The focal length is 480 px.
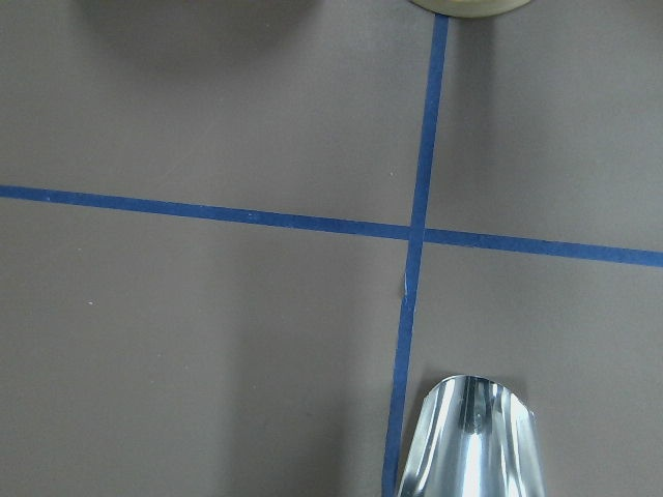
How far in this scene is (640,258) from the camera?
32.1 centimetres

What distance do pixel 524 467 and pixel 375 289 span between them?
0.151m

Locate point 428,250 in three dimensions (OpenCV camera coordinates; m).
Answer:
(0.068, 0.002, 0.339)

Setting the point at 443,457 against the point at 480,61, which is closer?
the point at 443,457

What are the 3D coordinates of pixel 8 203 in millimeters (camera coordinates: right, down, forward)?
(-259, -35, 382)

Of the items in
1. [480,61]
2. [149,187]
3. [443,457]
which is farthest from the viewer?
[149,187]

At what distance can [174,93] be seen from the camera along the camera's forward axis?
36.6 cm

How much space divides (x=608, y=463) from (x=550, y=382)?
0.064m

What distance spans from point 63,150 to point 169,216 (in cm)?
10.3

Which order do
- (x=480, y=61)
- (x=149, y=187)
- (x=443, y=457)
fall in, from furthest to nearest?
(x=149, y=187) → (x=480, y=61) → (x=443, y=457)

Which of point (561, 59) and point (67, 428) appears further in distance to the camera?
point (67, 428)

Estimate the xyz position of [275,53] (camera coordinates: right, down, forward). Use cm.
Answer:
(-4.3, -14.4, 35.7)

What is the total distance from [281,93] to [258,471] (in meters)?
0.279

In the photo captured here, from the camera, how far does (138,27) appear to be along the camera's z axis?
0.371m

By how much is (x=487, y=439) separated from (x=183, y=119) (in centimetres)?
31.4

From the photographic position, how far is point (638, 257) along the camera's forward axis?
321mm

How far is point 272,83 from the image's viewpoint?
0.357 meters

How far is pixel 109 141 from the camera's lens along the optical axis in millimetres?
372

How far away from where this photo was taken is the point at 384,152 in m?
0.345

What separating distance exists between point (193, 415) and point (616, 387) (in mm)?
299

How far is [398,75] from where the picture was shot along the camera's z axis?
0.345 metres

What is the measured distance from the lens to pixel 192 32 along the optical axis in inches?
14.40
